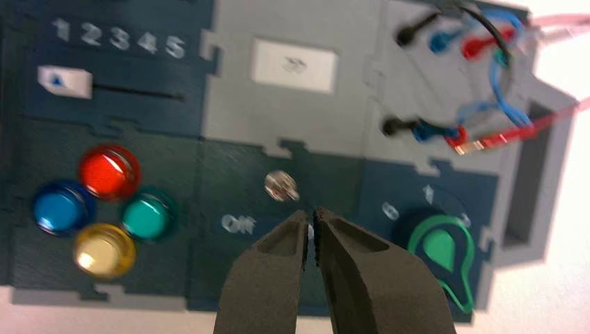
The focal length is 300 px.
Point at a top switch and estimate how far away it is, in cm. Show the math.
Location: (282, 185)
Endpoints: (264, 186), (296, 186)
Span in pixels = 296 - 264 = 32 px
Physical span ≈ 2.0 cm
Depth = focal length × physical span / span in pixels = 300 × 2.0 / 32 = 18.8 cm
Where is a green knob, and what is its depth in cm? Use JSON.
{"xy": [440, 248], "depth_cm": 17.7}
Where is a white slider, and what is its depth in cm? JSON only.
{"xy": [64, 81], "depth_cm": 14.9}
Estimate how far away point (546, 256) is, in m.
0.21
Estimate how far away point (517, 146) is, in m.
0.20
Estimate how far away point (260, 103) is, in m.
0.18
